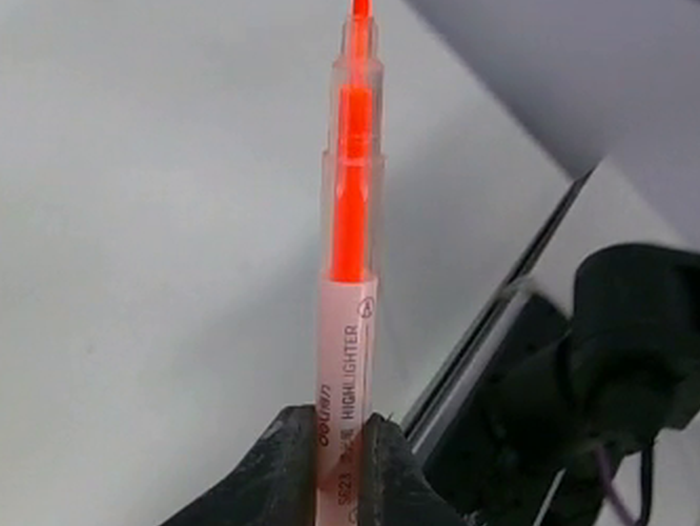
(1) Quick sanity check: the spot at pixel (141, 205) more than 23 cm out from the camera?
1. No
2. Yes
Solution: 2
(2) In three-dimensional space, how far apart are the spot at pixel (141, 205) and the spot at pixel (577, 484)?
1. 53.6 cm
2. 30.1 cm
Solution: 2
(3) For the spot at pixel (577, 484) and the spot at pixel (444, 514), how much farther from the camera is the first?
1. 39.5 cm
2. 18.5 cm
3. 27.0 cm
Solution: 1
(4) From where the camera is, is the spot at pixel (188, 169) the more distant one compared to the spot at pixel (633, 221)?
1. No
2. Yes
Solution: 1
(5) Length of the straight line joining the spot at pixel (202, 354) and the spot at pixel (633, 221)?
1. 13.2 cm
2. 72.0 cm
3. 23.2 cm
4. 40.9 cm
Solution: 4
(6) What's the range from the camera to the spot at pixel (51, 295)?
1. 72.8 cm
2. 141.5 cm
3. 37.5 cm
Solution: 3
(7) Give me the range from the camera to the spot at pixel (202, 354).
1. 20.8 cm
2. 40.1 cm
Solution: 2
